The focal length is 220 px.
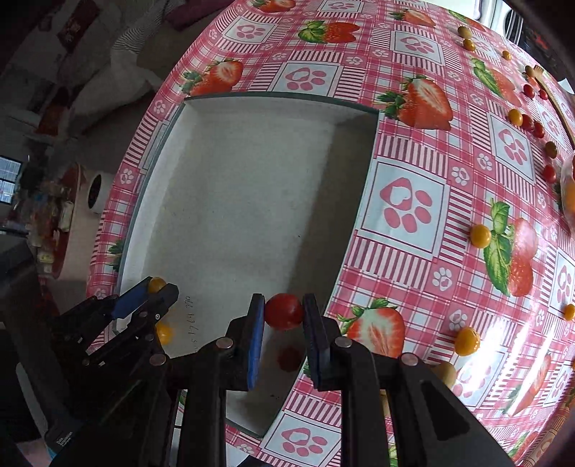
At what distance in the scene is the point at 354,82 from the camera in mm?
178

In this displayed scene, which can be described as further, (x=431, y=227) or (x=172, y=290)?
(x=172, y=290)

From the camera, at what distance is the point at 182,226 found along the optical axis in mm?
211

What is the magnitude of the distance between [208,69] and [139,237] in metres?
0.241

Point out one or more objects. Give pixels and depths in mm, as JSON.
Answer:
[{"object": "red cherry tomato", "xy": [283, 310], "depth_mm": 111}, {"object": "worktop", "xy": [413, 200], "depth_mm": 154}]

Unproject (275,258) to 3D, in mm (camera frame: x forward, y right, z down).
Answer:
(179, -5, 11)

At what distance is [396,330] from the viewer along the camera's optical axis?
0.486 ft

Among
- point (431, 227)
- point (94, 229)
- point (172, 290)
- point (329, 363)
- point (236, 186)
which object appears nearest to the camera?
point (329, 363)

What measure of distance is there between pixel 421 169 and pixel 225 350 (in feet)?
0.623

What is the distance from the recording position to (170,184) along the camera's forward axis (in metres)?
0.224

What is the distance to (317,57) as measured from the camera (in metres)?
0.194

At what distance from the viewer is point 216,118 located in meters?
0.214

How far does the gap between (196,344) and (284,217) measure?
14.9 cm

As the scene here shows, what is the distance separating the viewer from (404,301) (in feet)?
0.489

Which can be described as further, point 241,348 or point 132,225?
point 132,225

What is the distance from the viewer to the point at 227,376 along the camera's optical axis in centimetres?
6.5

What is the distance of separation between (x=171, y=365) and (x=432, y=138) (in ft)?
0.798

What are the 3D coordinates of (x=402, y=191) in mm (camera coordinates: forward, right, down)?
(157, 97, -43)
